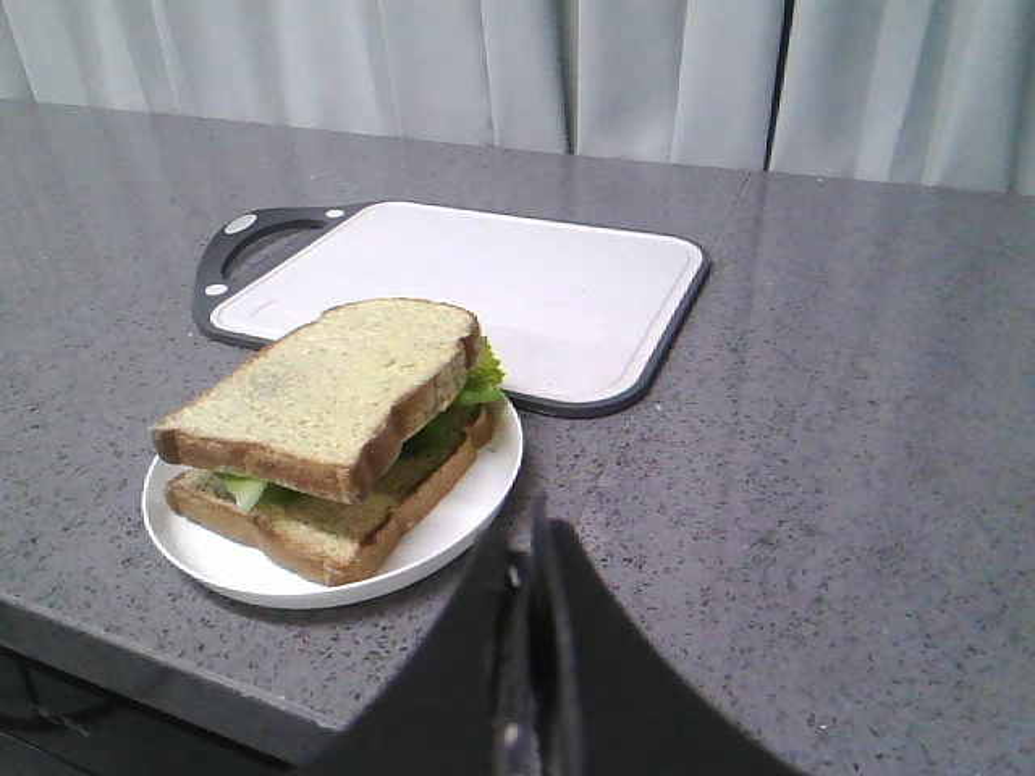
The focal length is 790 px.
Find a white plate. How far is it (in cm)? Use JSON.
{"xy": [235, 569], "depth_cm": 35.7}
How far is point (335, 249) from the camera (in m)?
0.633
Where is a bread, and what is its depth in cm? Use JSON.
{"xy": [317, 413], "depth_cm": 35.0}
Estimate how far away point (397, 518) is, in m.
0.361
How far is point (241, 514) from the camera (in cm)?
35.9
